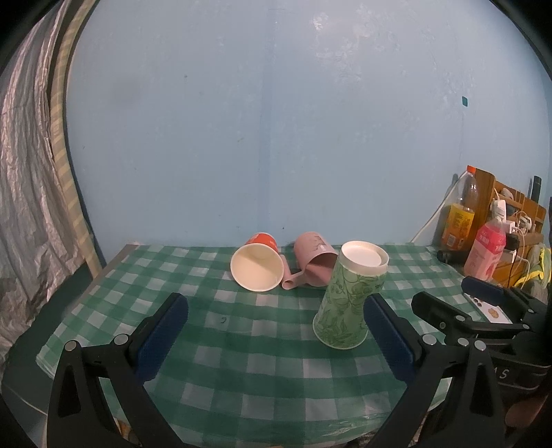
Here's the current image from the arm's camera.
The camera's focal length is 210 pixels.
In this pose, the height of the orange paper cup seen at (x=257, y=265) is 8 centimeters.
